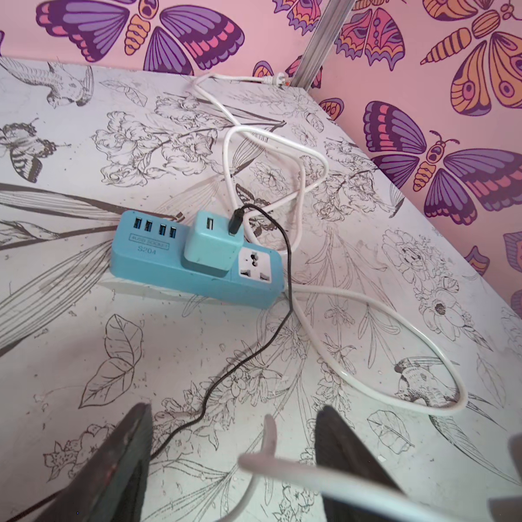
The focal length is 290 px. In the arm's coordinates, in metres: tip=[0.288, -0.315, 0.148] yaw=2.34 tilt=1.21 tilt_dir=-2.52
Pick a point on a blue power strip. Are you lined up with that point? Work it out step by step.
Blue power strip: pixel (148, 262)
Going straight down, the gripper lands at: (158, 475)
Error right in the picture ~ -0.037 m
Error up in the picture ~ 0.130 m
Picture right, in the arm's axes = (cos(yaw), sin(yaw)) = (cos(2.34), sin(2.34)) = (-0.696, 0.718)
Picture up, in the arm's axes = (-sin(yaw), cos(yaw)) = (-0.718, -0.696)
Move = error right * picture right + error up * picture up = -0.037 * (-0.696, 0.718) + 0.130 * (-0.718, -0.696) = (-0.068, -0.117) m
New position = tip + move = (0.288, -0.315) + (-0.068, -0.117) = (0.220, -0.432) m
Length of the move = sqrt((-0.068)**2 + (-0.117)**2) = 0.135 m
Lined up (within 0.02 m)? 0.135 >= 0.02, so no
